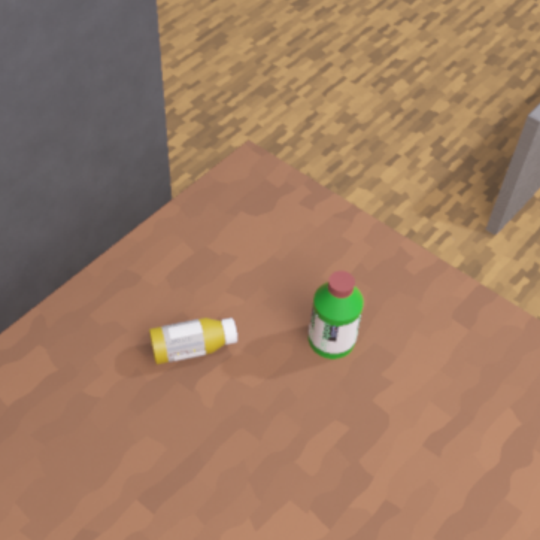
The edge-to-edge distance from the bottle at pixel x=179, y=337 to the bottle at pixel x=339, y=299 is 3.6 inches.
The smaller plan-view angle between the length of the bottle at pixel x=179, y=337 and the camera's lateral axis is 16 degrees.
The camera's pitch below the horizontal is 52 degrees.
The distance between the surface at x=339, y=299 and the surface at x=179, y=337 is 7.7 inches.
